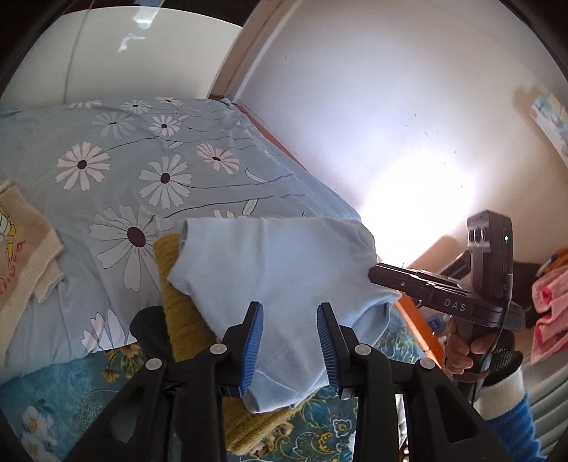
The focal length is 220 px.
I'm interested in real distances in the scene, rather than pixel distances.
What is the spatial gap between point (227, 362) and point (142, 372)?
0.04m

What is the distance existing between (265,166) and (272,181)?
0.07 metres

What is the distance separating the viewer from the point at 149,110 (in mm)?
469

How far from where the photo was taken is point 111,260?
10.18 inches

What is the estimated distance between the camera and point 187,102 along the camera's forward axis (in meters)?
0.60

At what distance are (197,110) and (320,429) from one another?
0.97 m

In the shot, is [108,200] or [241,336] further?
[108,200]

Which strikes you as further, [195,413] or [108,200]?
[108,200]

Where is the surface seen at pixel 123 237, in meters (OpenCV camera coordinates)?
(-0.257, -0.014, 0.278)

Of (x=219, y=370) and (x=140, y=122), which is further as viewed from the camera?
(x=140, y=122)

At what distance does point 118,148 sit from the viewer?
353mm

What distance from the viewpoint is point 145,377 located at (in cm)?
5.8

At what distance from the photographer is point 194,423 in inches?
1.71

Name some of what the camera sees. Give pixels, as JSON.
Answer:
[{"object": "mustard sweater", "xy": [181, 309]}]

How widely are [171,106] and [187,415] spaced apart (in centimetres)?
77.9

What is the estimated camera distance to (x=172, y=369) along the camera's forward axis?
0.07 metres

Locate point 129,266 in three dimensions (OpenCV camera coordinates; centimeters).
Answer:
(-24.8, 3.2, 28.2)

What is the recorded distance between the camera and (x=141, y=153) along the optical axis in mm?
383
